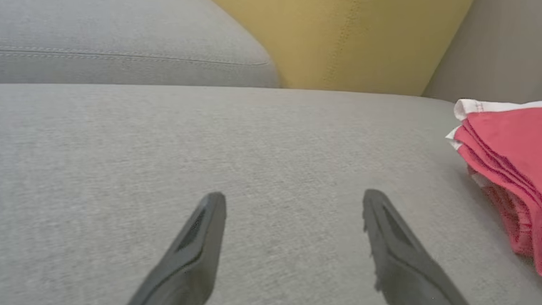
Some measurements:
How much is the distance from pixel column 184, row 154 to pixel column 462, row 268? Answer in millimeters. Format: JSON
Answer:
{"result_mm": 189}
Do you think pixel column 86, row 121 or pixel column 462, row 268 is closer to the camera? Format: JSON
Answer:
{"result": "pixel column 462, row 268"}
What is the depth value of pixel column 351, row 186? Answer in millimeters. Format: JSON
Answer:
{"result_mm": 242}
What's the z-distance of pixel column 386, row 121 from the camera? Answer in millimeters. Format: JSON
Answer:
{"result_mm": 381}
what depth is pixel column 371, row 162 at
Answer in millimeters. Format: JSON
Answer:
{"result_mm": 283}
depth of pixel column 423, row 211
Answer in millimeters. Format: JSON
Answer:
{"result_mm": 242}
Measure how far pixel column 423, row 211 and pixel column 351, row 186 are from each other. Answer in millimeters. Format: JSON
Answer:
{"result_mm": 56}
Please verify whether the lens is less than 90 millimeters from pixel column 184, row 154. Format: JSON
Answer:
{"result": false}
